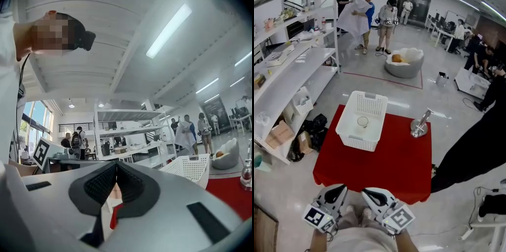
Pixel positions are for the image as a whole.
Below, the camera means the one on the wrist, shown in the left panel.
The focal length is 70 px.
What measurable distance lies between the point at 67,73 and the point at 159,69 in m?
2.553

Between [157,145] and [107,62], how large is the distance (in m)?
2.301

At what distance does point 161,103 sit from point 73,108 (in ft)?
25.255

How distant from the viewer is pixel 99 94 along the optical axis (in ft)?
6.799

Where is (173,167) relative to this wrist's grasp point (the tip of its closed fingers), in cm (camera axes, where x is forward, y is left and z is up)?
(38.6, -39.0, -26.8)

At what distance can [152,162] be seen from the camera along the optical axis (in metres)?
1.729

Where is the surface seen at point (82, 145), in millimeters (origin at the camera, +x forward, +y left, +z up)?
(2059, 1347, -642)

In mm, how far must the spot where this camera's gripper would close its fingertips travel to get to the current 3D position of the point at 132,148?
1500

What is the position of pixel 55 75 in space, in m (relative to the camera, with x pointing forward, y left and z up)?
(1.131, 1.738, 1.302)

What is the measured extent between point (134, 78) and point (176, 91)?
243.2cm

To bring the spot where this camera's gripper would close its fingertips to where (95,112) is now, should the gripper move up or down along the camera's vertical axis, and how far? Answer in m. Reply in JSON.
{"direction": "up", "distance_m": 0.306}

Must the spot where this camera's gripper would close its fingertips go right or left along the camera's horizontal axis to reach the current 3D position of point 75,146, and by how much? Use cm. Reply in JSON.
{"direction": "left", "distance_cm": 145.7}

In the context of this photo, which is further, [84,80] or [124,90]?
[124,90]

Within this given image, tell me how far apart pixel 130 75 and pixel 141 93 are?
100.3 cm

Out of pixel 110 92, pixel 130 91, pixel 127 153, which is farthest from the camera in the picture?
pixel 130 91

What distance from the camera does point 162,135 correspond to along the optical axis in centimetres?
206.3

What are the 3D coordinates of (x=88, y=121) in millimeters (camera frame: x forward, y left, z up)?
(7322, 4043, 502)

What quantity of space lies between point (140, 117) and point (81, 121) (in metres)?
7.036

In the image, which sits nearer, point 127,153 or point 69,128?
point 127,153

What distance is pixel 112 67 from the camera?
154.9 cm

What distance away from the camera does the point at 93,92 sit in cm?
198.5

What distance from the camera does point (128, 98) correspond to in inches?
102.56

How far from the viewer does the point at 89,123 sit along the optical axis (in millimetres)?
7341

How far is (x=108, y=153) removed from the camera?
53.97 inches

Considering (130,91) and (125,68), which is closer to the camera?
(125,68)

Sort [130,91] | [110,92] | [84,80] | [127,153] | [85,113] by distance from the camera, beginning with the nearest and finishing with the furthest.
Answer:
1. [127,153]
2. [84,80]
3. [110,92]
4. [130,91]
5. [85,113]

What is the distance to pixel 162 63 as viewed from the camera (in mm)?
1629
